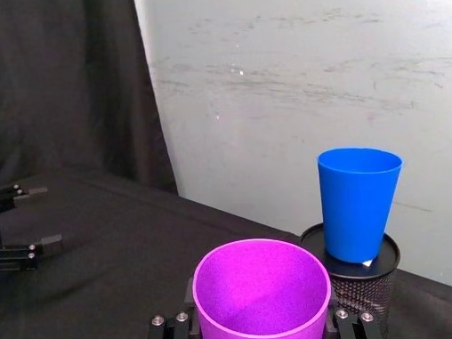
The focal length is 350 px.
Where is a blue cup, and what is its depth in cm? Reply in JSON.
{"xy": [357, 176], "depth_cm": 24.6}
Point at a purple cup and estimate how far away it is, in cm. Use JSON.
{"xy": [262, 290], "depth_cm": 16.8}
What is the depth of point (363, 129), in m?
0.657
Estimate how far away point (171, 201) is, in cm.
61.9
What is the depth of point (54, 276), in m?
0.442
